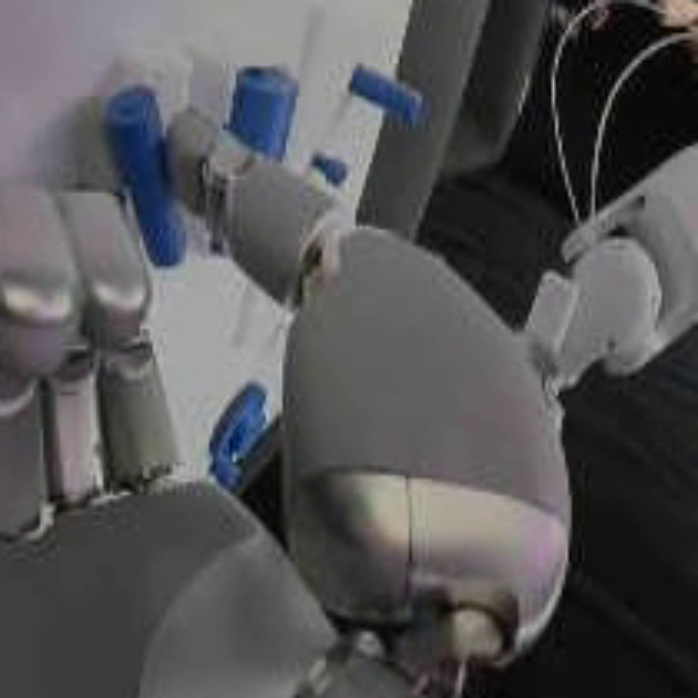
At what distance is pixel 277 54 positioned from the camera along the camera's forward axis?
189 mm

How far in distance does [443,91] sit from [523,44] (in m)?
0.913

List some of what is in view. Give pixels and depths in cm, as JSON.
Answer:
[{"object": "small blue peg", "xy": [141, 174], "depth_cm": 12.1}]

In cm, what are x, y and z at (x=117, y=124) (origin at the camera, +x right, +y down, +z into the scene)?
(-6.4, -5.1, 10.7)

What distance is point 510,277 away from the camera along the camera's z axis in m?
2.030

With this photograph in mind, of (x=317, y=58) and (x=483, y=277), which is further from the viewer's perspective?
(x=483, y=277)

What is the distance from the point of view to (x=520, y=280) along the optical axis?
2.045 meters

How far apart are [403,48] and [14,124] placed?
328 millimetres

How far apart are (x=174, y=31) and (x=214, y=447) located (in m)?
0.272

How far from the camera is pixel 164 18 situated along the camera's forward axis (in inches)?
4.80

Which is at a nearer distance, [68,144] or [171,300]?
[68,144]

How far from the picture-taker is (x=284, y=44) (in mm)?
190

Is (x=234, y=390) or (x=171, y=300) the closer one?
(x=171, y=300)

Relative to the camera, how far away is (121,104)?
0.108 m

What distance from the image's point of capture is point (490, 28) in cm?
120.9

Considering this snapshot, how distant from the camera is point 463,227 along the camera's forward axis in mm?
2168

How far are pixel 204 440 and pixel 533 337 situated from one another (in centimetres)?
27.4

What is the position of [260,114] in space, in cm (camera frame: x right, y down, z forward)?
(-2.9, -6.7, 14.8)
